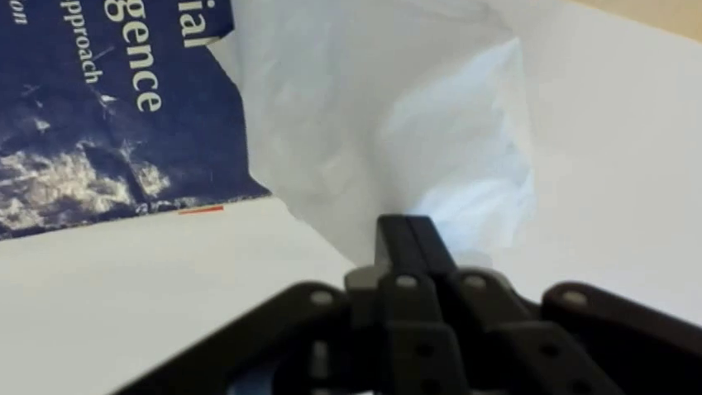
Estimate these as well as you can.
Depth estimate for the spot at (79, 370), please. Use mm.
378
For this image, determine the depth of the spot at (72, 287). Use mm.
347
Checking: how far is the spot at (172, 7) from my camera right now (mm)?
271
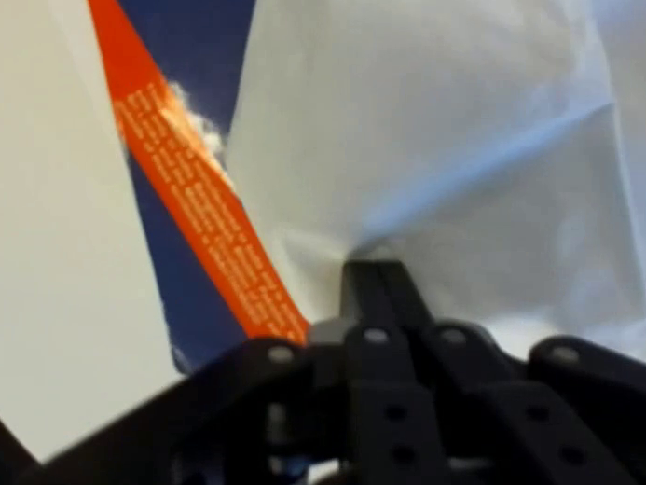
Depth estimate for the spot at (474, 225), please. Use mm.
163
For this image, determine the depth of the spot at (48, 80). Use mm.
225
Checking: how far is the spot at (88, 390) from my camera right now (mm)?
301
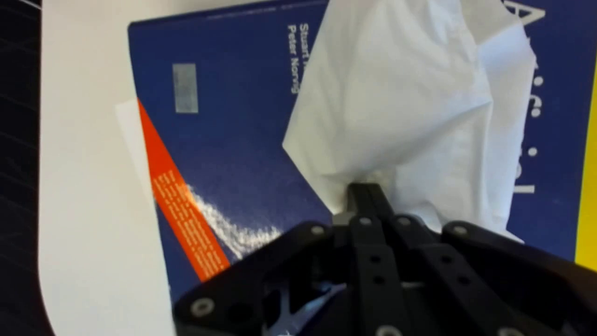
Depth estimate for the spot at (522, 240), please. Use mm.
164
For this image, determine the depth of the spot at (488, 131). Use mm.
145
Checking: how far is the spot at (545, 263) from my camera right now (mm)?
102
